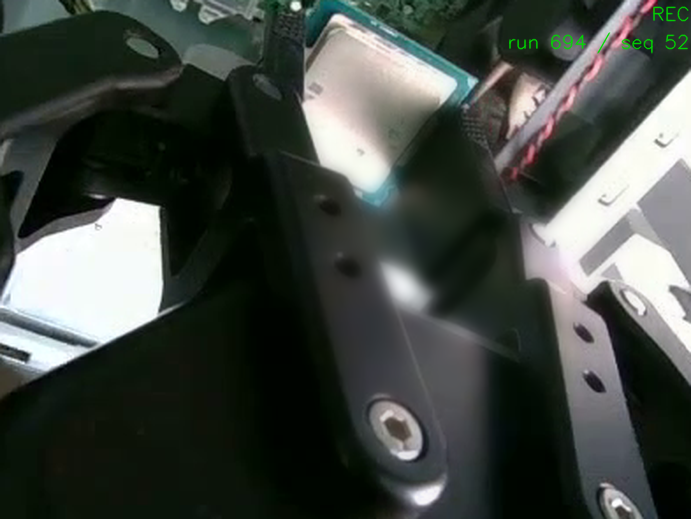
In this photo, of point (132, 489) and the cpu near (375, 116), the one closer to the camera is point (132, 489).
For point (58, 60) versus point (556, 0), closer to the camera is point (58, 60).
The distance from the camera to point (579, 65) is 7.3 in.
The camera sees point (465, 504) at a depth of 3.0 in.
